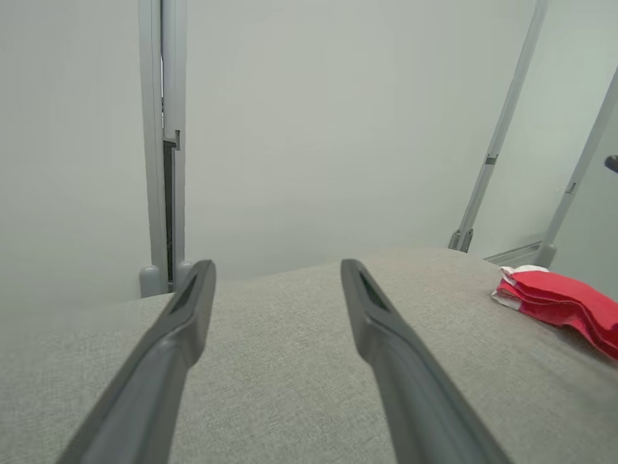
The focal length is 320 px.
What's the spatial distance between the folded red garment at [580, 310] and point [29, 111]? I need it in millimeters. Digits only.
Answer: 733
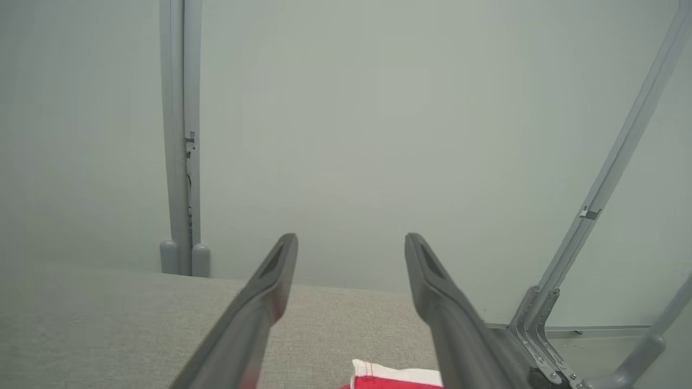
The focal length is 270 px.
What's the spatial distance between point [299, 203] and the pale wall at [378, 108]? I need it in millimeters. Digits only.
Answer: 269
